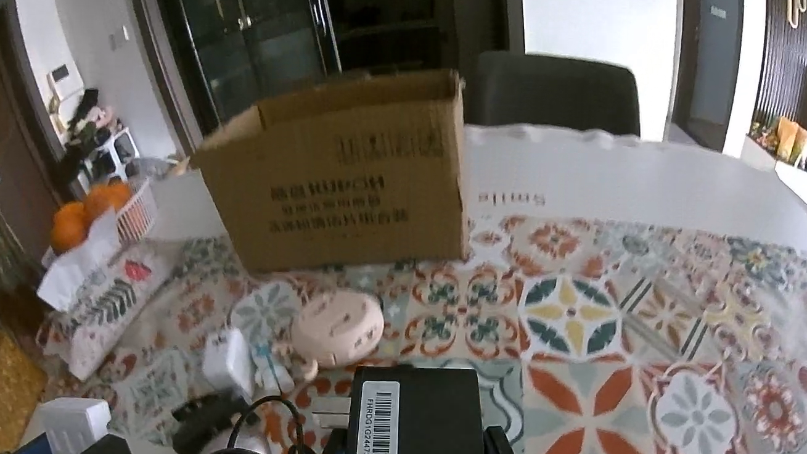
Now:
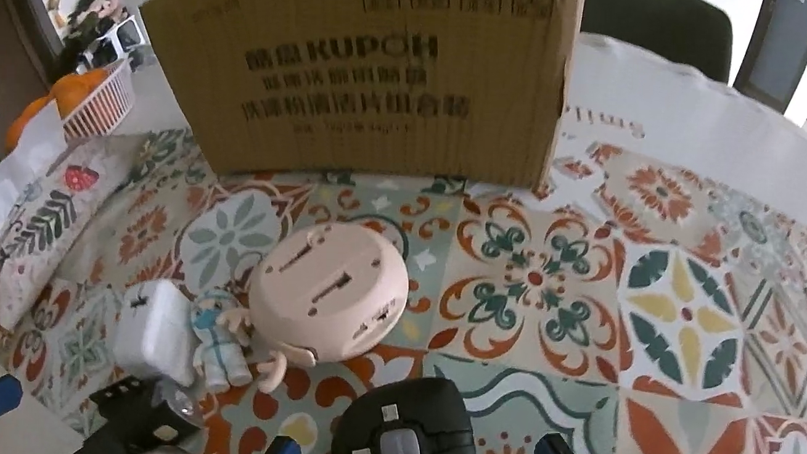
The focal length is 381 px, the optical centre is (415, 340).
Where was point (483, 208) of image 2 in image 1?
[427, 275]
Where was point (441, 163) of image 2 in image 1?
[397, 251]
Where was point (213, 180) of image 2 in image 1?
[246, 275]
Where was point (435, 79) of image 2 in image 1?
[385, 201]
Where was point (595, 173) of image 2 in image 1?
[503, 238]
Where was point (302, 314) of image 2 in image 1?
[326, 336]
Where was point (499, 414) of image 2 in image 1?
hidden
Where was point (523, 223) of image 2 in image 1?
[453, 279]
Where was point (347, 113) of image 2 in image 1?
[336, 226]
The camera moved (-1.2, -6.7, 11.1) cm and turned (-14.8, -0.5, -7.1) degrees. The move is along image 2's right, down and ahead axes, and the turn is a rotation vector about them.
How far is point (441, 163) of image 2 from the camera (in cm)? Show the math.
Same point in image 1: (397, 251)
Lens distortion: too large to triangulate
Depth by eye ≈ 20.1 cm
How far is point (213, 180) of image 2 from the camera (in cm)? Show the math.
Same point in image 1: (246, 275)
Lens distortion: too large to triangulate
Depth by eye ≈ 24.2 cm
